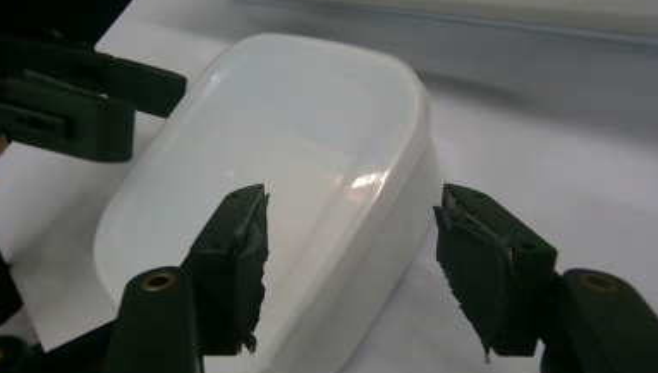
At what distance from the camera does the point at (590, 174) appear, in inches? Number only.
5.7
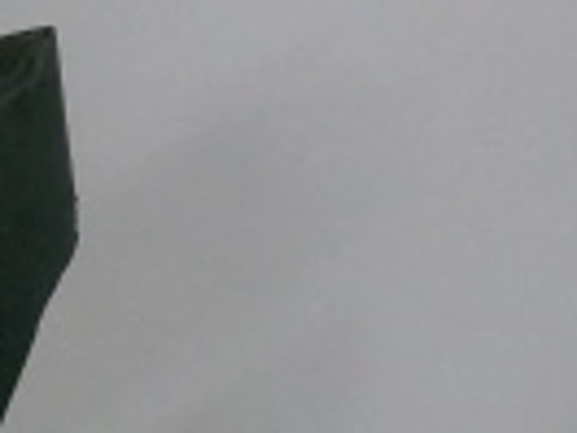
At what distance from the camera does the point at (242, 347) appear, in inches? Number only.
7.7
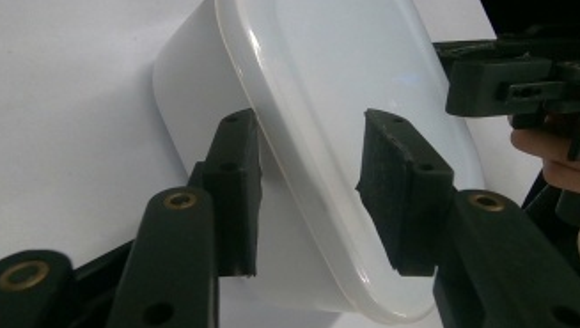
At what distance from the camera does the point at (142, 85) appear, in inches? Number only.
5.7
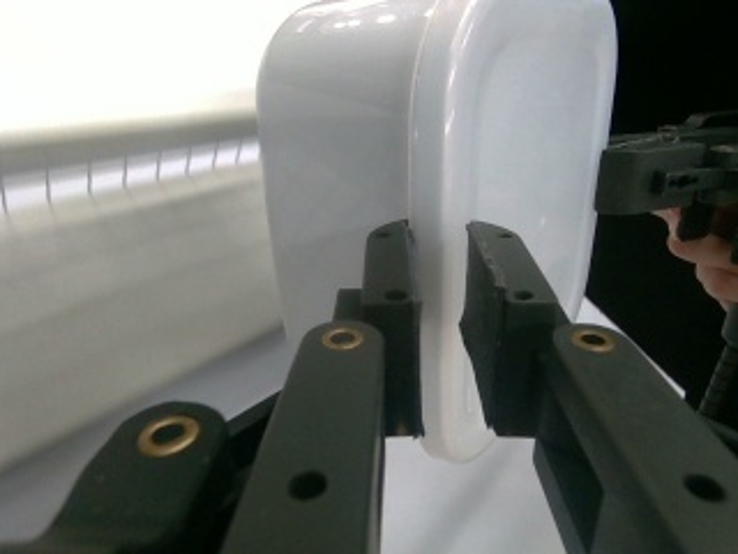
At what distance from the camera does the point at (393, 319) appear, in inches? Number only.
3.2
